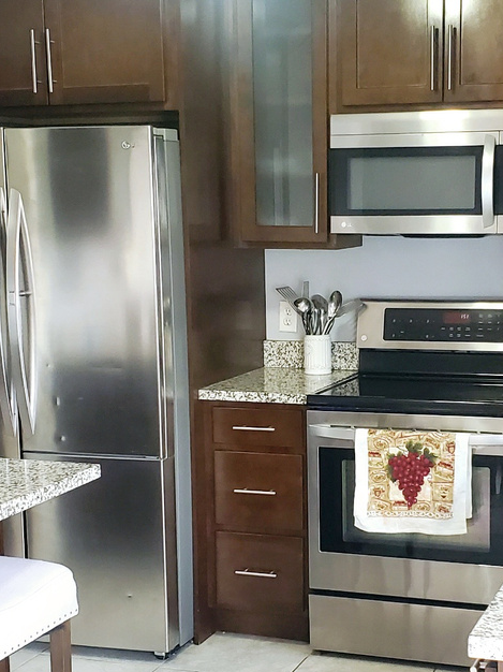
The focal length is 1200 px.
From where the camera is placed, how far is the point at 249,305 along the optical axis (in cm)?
443

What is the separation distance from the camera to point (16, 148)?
3.90m

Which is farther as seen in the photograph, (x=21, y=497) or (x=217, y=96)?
(x=217, y=96)

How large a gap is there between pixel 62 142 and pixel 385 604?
1776 mm

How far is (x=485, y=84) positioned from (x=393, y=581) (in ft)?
5.29

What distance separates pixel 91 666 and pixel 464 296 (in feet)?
5.96

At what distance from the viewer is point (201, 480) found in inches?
159

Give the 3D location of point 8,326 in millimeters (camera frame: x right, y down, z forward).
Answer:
(-774, -24, 3941)

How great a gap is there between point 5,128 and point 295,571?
1718 millimetres

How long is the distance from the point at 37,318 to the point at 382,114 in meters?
1.29

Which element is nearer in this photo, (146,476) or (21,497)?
(21,497)

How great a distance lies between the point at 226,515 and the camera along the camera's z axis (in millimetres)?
4058

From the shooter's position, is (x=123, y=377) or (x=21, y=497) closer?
(x=21, y=497)

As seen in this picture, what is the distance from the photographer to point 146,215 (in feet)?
12.3

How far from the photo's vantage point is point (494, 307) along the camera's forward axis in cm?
417

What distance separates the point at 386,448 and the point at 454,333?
2.21ft

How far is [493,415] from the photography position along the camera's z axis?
360 cm

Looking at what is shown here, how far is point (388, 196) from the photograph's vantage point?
3969mm

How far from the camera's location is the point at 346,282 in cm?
450

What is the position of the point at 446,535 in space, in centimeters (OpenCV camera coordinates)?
(61, 62, 367)

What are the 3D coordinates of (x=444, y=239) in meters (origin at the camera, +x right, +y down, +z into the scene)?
(0.70, -0.34, 4.32)
